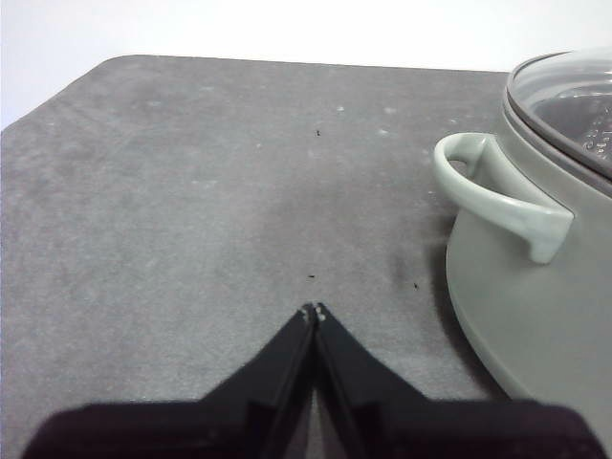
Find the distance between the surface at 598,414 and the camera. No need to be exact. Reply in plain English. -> The surface at 598,414 sits 0.18 metres from the camera.
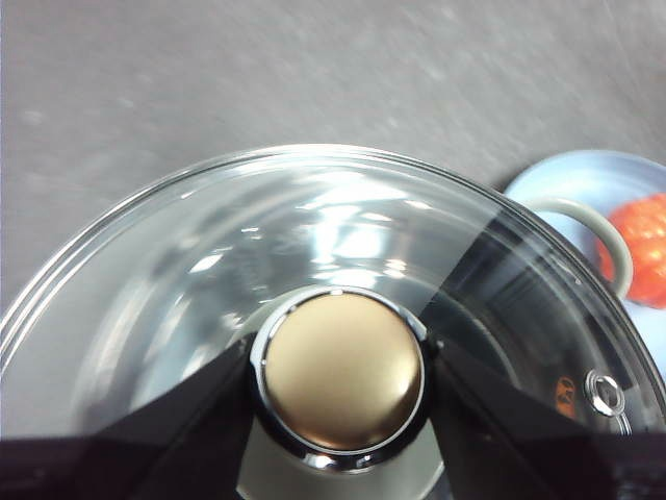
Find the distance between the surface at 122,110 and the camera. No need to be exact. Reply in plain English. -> The surface at 122,110 sits 0.43 metres from the camera.
